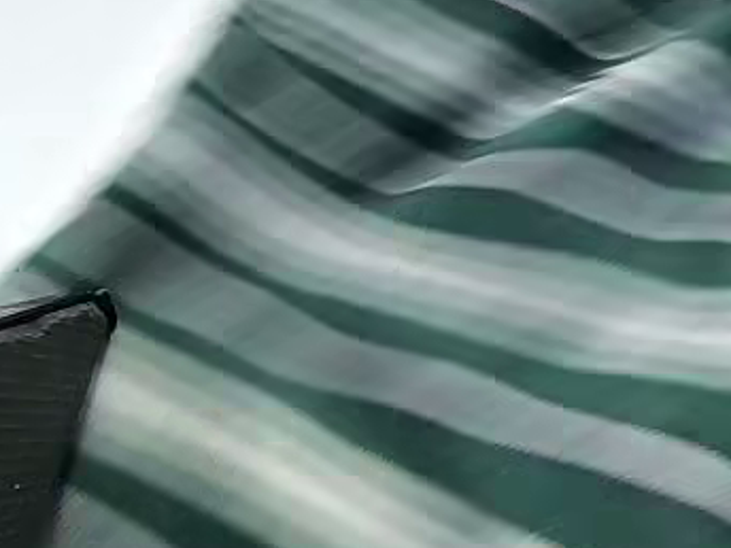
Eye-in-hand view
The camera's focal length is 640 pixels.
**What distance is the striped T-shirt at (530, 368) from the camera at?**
Approximately 3.6 in.

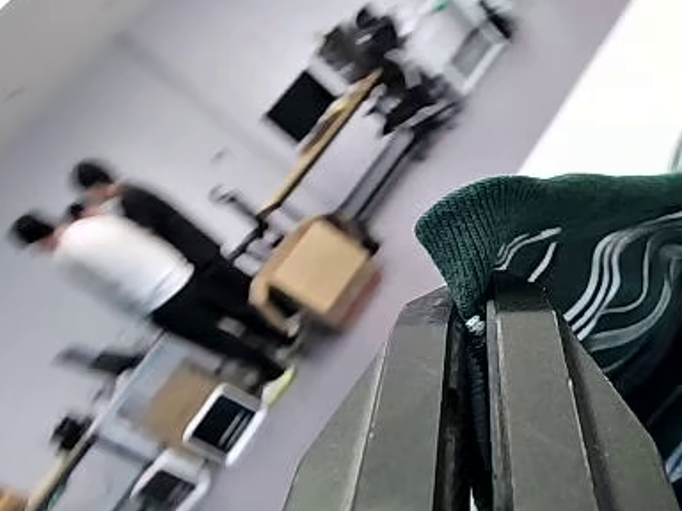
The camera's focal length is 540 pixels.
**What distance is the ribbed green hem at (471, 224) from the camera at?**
Approximately 3.2 in.

